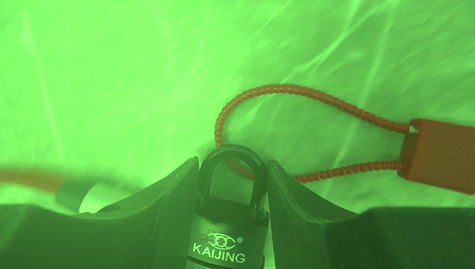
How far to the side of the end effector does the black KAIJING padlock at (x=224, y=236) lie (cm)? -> left 0.4
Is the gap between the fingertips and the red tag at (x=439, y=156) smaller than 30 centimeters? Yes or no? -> Yes
